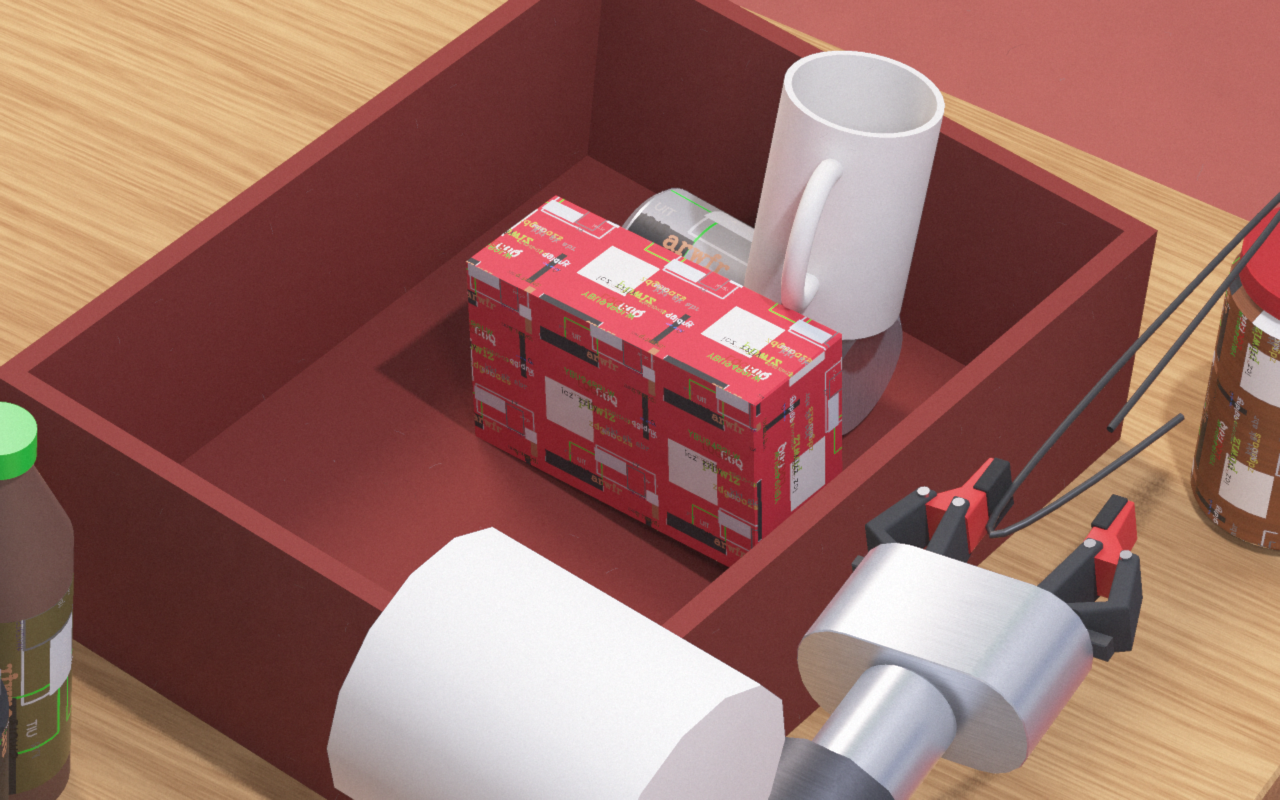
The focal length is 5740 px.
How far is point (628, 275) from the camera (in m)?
2.41
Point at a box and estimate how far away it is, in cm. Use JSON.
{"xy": [651, 380], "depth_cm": 237.5}
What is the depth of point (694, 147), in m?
2.58
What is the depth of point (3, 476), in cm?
218.5
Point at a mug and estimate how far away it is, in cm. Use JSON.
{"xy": [845, 190], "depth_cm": 238.4}
